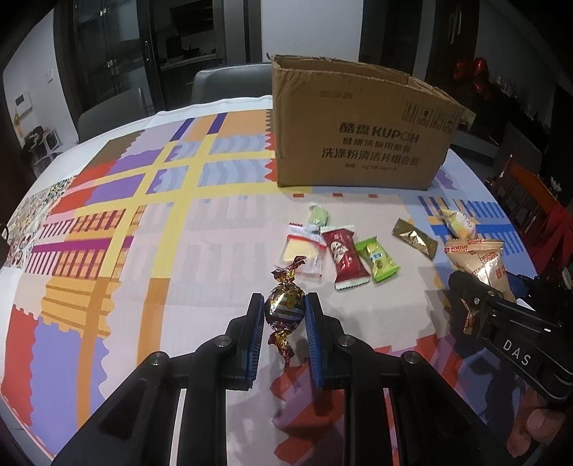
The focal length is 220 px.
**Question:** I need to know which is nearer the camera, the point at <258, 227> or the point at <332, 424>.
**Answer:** the point at <332, 424>

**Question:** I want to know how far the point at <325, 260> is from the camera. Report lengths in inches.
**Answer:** ~8.2 inches

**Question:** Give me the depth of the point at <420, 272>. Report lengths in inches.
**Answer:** ~7.9 inches

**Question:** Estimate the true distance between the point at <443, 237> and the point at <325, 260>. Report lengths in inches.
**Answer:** ~6.6 inches

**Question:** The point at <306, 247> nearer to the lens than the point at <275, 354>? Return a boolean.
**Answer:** false

